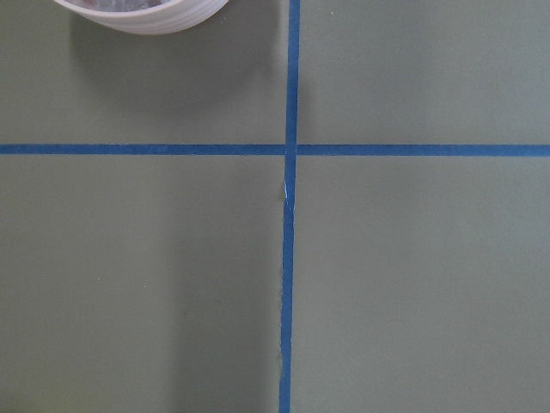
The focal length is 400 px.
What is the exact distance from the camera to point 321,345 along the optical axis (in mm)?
353

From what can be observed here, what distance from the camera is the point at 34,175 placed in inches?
15.17

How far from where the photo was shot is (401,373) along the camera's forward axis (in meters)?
0.345

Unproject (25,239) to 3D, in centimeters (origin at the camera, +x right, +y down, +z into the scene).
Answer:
(-24.3, 3.4, 38.4)

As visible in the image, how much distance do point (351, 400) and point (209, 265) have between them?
6.85 inches

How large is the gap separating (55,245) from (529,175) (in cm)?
43.7

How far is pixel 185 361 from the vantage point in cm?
36.4

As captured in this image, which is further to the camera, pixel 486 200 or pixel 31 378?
pixel 31 378

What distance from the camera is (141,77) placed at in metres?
0.378

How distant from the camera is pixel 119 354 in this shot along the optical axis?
37.1 centimetres

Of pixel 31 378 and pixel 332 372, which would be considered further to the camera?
pixel 31 378

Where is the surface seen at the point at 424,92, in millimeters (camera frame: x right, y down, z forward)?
(133, -100, 352)

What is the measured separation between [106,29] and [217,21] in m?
0.110

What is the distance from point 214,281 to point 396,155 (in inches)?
7.88

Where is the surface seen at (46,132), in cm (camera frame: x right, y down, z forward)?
(-22.3, -7.1, 38.6)

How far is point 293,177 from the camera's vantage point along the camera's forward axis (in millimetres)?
360

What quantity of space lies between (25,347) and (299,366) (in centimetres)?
26.4

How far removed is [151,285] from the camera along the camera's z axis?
37.0cm

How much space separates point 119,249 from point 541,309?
1.244 ft

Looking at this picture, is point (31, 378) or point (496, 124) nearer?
point (496, 124)

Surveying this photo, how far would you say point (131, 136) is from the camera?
37.7cm
